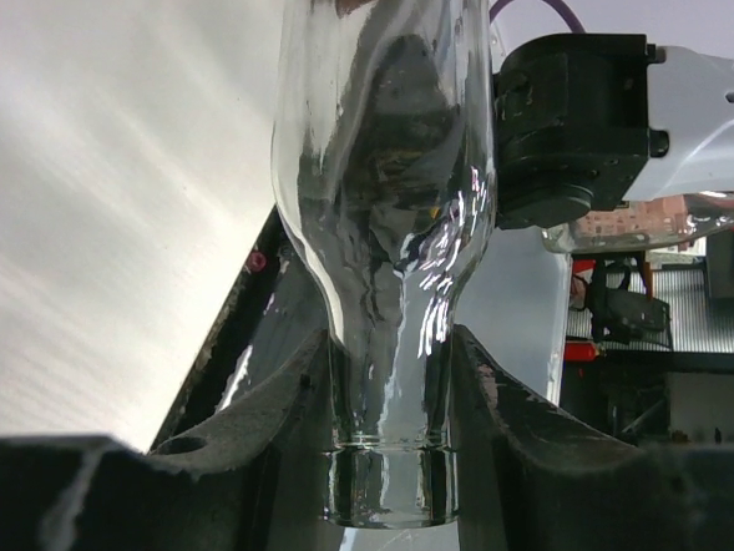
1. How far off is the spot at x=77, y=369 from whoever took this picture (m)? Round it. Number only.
0.17
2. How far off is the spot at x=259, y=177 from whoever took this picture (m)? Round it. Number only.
0.25
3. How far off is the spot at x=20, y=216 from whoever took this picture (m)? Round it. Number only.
0.16
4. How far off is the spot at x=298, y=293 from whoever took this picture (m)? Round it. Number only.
0.27
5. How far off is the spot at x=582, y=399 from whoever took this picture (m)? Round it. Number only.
4.09
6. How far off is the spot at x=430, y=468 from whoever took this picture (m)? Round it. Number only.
0.12
